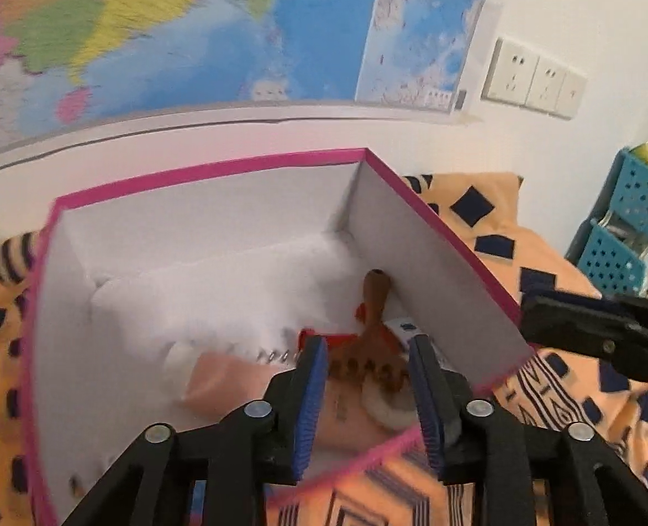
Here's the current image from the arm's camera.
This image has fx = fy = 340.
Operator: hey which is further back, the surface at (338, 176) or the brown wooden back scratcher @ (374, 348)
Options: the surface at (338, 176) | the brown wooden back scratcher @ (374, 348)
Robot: the surface at (338, 176)
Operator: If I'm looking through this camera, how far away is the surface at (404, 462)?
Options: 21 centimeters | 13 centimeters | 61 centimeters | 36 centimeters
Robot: 21 centimeters
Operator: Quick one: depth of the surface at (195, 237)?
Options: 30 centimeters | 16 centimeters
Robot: 30 centimeters
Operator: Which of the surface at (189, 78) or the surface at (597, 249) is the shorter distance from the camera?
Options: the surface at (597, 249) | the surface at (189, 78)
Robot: the surface at (189, 78)
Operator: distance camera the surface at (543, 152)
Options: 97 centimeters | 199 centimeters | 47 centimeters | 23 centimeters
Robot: 47 centimeters
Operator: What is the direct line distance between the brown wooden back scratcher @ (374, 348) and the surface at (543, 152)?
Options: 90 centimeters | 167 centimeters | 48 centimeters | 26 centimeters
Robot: 48 centimeters
